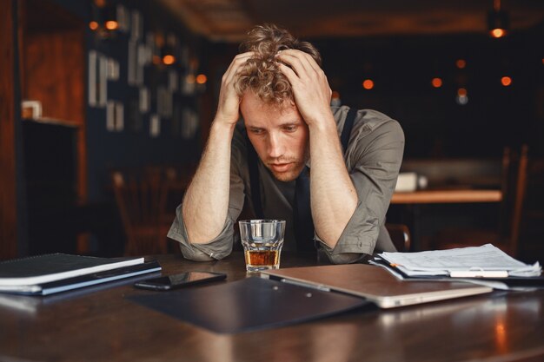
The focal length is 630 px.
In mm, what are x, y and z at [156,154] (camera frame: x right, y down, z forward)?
(-1495, -338, 8195)

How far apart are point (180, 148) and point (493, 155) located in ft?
21.8

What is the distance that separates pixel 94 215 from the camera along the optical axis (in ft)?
16.5

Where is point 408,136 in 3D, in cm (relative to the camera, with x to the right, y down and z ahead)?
(275, -90, 1275)

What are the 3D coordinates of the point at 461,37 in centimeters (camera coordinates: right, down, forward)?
(345, -261, 1148)

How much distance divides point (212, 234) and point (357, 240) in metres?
0.37

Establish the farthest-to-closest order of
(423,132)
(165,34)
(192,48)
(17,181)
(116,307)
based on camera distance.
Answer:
(423,132), (192,48), (165,34), (17,181), (116,307)

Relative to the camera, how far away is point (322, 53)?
1164cm

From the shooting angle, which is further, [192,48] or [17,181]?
[192,48]

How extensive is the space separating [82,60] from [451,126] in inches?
347

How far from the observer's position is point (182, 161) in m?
9.53

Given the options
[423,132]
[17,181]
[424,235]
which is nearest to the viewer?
[17,181]

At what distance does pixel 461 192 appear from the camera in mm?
3811

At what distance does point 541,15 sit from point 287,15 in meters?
4.10

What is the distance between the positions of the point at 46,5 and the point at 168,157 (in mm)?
4015

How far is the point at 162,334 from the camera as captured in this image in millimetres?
840

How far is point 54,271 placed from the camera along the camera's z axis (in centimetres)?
117

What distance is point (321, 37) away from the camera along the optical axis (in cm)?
1155

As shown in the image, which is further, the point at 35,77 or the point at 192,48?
the point at 192,48

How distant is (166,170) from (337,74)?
542 centimetres

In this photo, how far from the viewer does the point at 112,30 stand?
19.1 feet

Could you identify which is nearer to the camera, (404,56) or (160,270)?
(160,270)

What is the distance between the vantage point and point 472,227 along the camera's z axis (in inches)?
217
